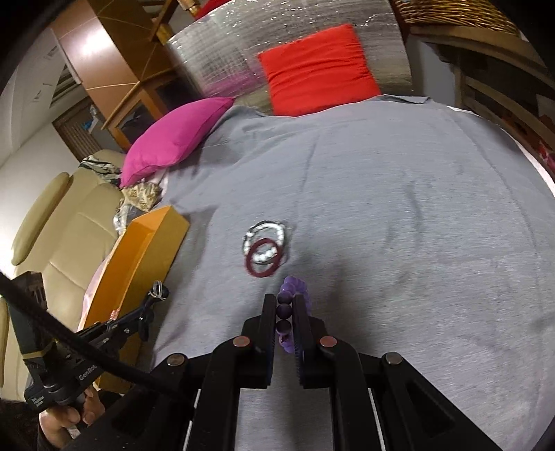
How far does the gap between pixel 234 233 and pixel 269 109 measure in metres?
0.83

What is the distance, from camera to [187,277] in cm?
32.1

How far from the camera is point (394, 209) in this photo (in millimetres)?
233

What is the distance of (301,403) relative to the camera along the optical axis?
0.499ft

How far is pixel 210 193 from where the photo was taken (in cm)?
46.4

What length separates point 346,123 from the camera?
1.378 ft

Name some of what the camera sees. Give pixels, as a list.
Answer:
- beige sofa (59, 236)
- purple bead bracelet (293, 290)

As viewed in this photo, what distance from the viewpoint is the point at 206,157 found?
568mm

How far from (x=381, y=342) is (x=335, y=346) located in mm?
121

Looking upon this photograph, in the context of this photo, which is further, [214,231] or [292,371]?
[214,231]

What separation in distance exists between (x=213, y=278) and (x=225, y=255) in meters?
0.04

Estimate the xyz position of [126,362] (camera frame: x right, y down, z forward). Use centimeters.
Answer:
(-25.2, 19.3, 24.1)

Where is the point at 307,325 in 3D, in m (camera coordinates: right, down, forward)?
(0.012, 0.035, 0.086)

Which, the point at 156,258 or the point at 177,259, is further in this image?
the point at 177,259

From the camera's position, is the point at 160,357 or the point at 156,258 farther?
the point at 156,258

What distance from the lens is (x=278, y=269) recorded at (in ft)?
0.83

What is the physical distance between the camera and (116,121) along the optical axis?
0.73 meters

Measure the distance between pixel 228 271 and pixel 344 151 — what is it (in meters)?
0.28
